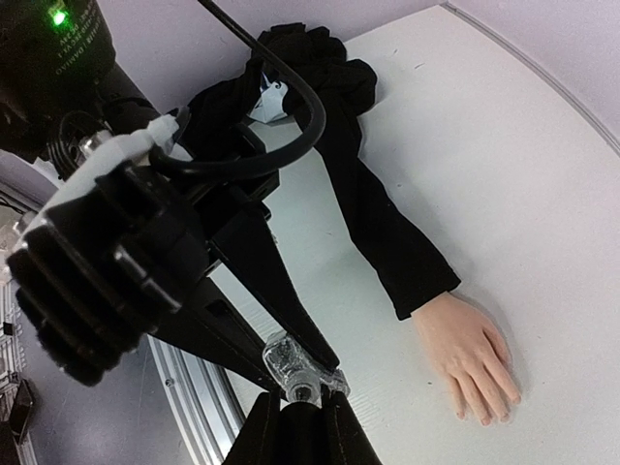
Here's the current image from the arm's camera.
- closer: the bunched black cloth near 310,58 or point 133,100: Point 133,100
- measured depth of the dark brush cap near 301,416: 8 cm
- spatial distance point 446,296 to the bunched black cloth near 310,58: 42 cm
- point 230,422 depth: 37 cm
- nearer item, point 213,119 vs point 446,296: Point 446,296
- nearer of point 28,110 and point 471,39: Point 28,110
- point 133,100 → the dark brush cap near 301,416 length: 15 cm
